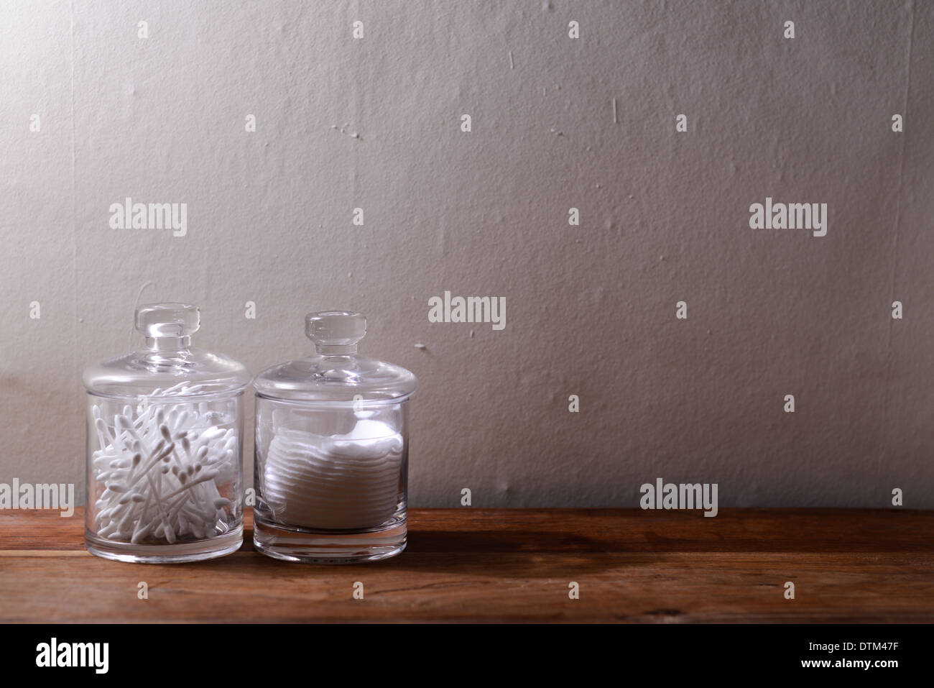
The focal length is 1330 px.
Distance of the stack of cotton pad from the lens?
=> Estimated at 28.8 in.
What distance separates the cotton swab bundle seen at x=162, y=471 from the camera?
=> Around 28.7 in.
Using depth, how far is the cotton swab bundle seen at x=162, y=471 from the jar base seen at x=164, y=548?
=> approx 1.7 in
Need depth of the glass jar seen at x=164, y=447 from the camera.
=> About 28.8 in.
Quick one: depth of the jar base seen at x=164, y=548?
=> Estimated at 28.8 in.
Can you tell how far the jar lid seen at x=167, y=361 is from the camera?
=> 30.0 in, roughly.
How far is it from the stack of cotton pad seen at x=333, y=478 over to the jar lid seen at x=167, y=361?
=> Close to 4.8 in.
